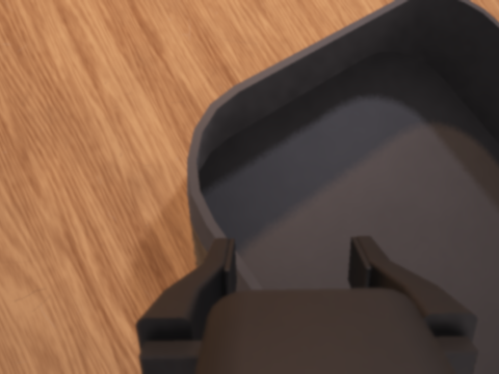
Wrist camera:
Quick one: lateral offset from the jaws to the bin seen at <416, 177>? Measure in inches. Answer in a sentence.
The left-right offset of the bin seen at <416, 177> with respect to the end effector is 4.7 inches to the right.
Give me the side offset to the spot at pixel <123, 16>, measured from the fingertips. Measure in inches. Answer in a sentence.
In the left-right direction, the spot at pixel <123, 16> is displaced from the claw by 5.1 inches to the left.
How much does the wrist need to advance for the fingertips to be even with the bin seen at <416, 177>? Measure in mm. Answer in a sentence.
The approach-axis offset between the TCP and the bin seen at <416, 177> is 167 millimeters.
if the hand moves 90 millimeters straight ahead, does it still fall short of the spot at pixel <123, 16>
Yes.
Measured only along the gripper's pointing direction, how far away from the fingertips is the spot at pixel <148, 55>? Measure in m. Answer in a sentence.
Depth-wise, along the approach, the spot at pixel <148, 55> lies in front of the fingers by 0.188 meters.
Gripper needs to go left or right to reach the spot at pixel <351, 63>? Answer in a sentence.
For alignment with the spot at pixel <351, 63>, the direction of travel is right.
